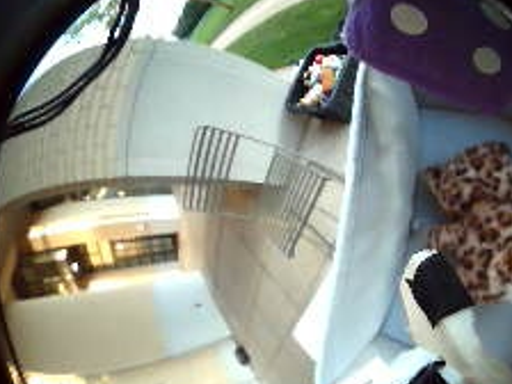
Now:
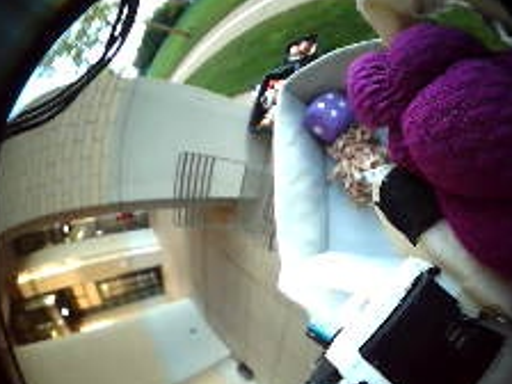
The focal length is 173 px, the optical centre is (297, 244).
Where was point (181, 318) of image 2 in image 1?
[189, 291]
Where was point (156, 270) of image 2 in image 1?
[172, 237]
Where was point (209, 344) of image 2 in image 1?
[211, 321]
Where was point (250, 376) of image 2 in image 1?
[246, 360]
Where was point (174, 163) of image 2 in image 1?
[191, 137]
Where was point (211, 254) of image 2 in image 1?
[227, 234]
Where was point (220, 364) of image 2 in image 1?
[219, 343]
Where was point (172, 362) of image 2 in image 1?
[172, 333]
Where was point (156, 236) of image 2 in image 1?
[176, 203]
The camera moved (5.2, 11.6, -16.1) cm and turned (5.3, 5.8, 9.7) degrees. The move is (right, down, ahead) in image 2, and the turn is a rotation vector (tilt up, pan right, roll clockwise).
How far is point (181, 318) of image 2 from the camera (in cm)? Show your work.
In image 1: (189, 291)
Lens distortion: too large to triangulate
Estimated depth: about 315.8 cm
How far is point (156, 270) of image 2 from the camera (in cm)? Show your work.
In image 1: (172, 237)
Lens distortion: too large to triangulate
Estimated depth: about 488.2 cm
